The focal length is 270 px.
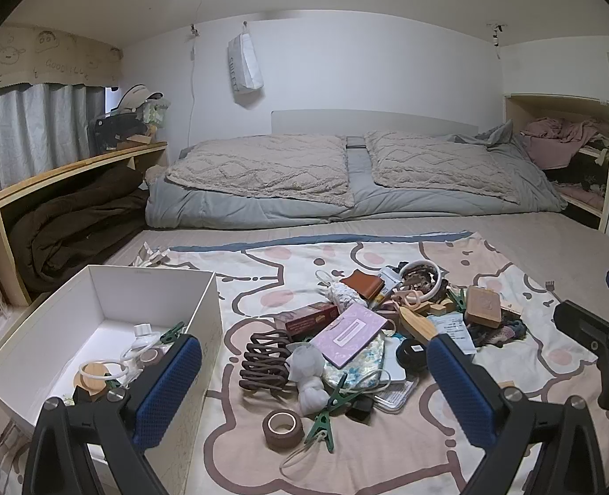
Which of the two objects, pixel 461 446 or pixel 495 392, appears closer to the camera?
pixel 495 392

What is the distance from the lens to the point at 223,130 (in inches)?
47.89

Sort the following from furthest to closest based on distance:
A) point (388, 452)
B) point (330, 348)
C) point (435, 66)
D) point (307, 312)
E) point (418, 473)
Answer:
point (435, 66)
point (307, 312)
point (330, 348)
point (388, 452)
point (418, 473)

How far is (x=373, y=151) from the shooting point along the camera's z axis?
110.6 cm

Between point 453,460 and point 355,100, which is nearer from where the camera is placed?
point 453,460

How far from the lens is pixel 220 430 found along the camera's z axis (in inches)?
9.71

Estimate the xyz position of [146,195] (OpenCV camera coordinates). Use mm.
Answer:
(-574, -193, 853)

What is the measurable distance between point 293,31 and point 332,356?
4.529ft

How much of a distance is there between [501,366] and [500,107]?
5.330 feet

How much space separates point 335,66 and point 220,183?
2.672ft

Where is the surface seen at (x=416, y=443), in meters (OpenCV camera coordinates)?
(0.118, 0.206, 0.214)

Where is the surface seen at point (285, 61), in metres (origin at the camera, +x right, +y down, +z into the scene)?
(-0.099, -0.901, 1.083)

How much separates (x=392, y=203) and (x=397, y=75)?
2.475 feet

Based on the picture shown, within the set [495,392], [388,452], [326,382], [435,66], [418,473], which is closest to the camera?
[495,392]

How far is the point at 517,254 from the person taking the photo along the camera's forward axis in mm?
615

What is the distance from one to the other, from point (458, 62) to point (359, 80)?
24.39 inches

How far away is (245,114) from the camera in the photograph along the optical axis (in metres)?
1.190

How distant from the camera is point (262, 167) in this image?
96.5 centimetres

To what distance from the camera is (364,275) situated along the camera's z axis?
19.52 inches

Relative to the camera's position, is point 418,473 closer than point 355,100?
Yes

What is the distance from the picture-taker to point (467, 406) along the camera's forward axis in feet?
0.216

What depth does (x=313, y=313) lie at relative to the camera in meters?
0.389

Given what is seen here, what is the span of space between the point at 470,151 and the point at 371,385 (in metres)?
1.226
